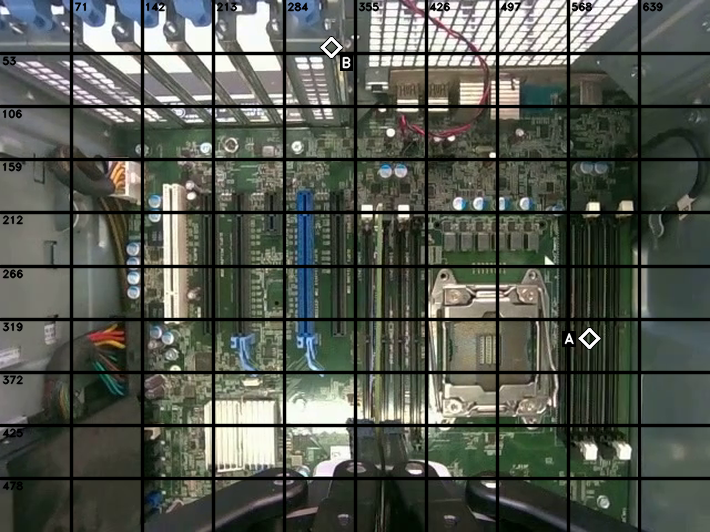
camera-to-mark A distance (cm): 27.9
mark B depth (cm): 17.5
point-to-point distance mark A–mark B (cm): 23.4
